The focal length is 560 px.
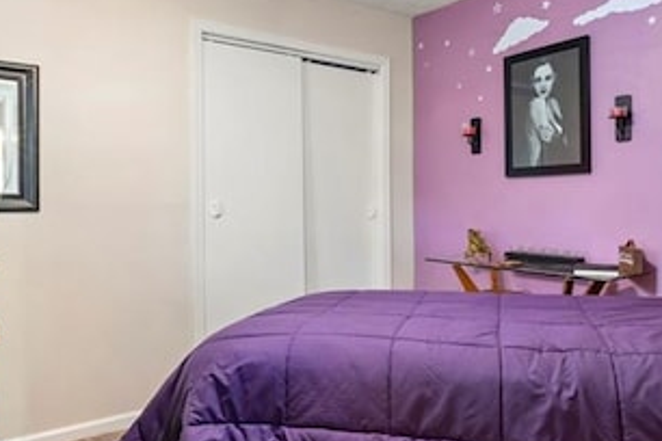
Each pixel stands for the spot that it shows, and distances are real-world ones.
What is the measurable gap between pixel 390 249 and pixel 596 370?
2.69m

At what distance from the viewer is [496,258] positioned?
11.0 ft

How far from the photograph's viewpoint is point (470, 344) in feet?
4.52

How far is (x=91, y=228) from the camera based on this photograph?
9.36 feet

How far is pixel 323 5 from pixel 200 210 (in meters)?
1.50

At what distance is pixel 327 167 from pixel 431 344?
7.93ft

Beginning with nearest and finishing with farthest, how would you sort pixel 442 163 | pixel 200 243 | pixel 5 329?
pixel 5 329 → pixel 200 243 → pixel 442 163

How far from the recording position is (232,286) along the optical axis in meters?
3.32

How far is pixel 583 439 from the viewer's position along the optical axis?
47.3 inches

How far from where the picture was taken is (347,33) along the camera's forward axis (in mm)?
3613

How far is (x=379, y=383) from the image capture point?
1373mm

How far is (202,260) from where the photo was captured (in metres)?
3.18

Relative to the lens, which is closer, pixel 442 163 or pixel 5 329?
pixel 5 329

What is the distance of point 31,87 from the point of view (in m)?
2.67

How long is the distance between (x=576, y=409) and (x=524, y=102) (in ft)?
7.55

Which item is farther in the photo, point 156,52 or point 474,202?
point 474,202

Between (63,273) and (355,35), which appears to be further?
(355,35)

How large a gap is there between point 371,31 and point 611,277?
7.30 ft

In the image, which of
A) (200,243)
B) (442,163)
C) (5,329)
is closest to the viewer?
(5,329)

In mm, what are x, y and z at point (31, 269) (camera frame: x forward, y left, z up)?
(2713, 1336, -213)

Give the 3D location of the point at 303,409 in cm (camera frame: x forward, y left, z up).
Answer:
(142, 6, -47)

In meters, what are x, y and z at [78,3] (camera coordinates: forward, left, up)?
(2.78, 1.18, 1.04)

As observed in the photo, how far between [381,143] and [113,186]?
1.75 metres
